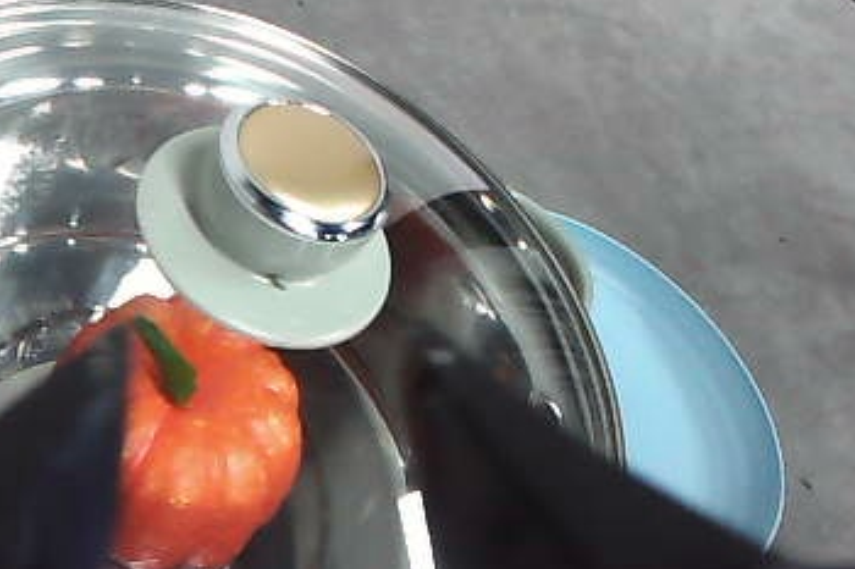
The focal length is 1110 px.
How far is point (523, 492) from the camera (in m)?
0.089
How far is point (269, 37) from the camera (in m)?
0.392
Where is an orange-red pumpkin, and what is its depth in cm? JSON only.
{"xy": [203, 440], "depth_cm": 31.3}
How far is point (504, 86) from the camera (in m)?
0.691
